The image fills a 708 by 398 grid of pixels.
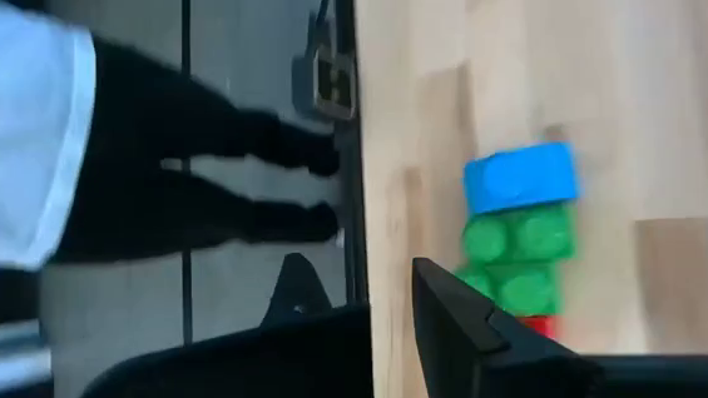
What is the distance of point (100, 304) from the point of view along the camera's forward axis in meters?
2.382

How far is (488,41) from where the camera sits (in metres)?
0.280

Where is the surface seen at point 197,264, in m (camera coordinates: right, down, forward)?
(-0.708, 0.298, 1.874)

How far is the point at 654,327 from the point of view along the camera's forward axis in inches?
8.46

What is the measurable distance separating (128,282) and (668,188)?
8.108 feet

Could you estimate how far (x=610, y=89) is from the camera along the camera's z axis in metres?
0.234

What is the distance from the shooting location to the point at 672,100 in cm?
21.7

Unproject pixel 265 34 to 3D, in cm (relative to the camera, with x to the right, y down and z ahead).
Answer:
(-35.2, -65.5, 164.0)

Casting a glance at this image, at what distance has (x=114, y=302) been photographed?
2.291 metres

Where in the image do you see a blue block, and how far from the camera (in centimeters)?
[521, 179], 22.2 centimeters

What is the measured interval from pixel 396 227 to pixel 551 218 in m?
0.121

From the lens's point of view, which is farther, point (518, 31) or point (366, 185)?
point (366, 185)

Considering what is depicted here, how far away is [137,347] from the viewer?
83.95 inches

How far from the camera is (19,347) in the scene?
2.719m

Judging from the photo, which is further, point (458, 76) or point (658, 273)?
point (458, 76)

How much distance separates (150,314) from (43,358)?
4.294 feet

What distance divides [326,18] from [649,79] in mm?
239

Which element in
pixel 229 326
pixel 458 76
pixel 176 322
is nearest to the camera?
pixel 458 76
